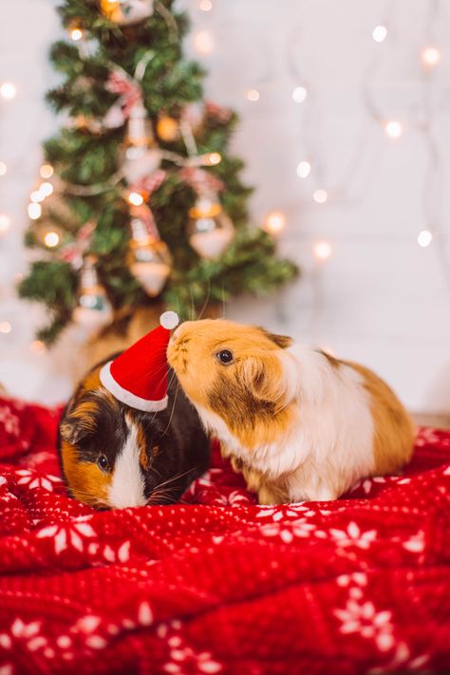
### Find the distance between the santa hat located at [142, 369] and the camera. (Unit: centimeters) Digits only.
73.3

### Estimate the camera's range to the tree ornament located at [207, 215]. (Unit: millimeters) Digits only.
1075

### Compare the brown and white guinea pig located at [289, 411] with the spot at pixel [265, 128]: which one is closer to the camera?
brown and white guinea pig located at [289, 411]

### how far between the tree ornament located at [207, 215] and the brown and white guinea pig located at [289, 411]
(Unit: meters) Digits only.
0.400

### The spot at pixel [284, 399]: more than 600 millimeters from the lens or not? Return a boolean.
true

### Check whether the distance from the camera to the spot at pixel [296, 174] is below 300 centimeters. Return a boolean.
true

